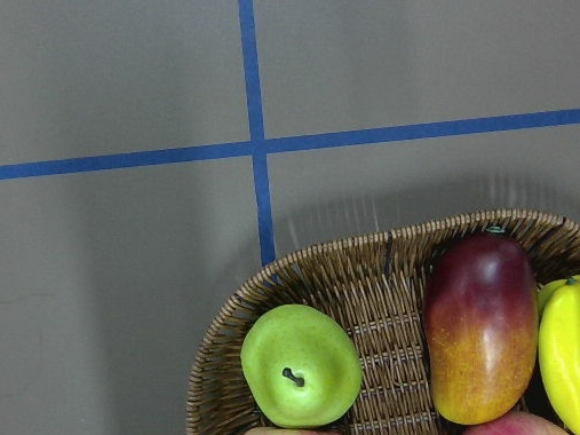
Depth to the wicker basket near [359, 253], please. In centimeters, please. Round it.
Approx. 34 cm
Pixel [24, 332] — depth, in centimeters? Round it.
Approx. 38 cm
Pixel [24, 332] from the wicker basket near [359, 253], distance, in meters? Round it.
Approx. 0.25 m
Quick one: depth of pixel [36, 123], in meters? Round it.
Approx. 0.37 m
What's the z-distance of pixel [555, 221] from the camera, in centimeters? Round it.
Approx. 32 cm
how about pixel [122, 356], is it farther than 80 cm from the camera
Nope
